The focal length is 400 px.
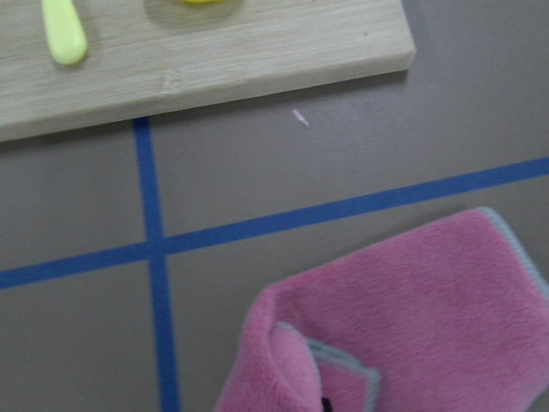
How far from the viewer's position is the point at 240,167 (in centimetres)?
23.0

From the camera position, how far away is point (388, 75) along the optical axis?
9.49 inches

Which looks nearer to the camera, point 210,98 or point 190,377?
point 190,377

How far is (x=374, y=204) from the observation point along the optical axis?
8.64 inches

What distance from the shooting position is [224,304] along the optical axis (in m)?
0.21

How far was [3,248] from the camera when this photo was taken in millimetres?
224

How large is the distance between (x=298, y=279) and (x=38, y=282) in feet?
0.47

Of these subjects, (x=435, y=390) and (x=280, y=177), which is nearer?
(x=435, y=390)

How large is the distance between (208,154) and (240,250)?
0.06 metres

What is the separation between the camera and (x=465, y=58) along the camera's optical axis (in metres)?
0.24

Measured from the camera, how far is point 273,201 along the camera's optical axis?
223 millimetres

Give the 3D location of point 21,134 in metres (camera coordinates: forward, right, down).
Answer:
(0.237, -0.152, -0.042)

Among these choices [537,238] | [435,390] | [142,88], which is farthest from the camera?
[142,88]

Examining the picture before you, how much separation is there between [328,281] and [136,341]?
104 mm

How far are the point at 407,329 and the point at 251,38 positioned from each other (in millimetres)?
182

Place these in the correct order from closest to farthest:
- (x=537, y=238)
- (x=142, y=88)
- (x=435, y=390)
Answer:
(x=435, y=390) < (x=537, y=238) < (x=142, y=88)

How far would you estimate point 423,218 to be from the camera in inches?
8.50

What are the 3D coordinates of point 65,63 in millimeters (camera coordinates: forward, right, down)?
(233, -124, -83)

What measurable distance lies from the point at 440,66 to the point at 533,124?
0.206ft

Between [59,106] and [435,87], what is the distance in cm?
22.2

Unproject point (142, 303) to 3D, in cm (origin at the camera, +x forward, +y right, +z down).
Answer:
(21.1, -7.1, 5.3)

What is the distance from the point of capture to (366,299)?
0.19m

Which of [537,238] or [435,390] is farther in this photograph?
[537,238]
